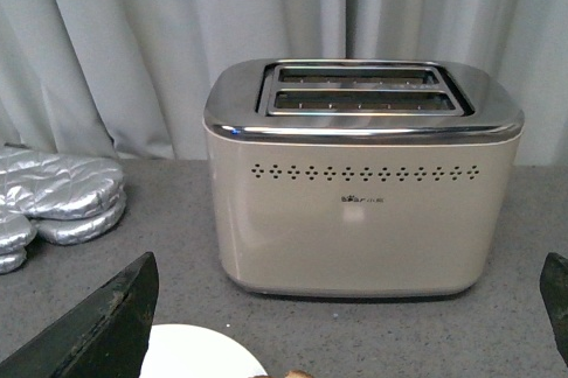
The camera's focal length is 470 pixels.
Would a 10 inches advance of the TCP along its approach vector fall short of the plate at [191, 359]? no
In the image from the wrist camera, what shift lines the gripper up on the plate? 3.9 inches to the left; 10.1 inches down
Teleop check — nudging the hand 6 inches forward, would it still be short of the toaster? yes
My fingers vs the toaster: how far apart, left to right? 1.4 inches to the right
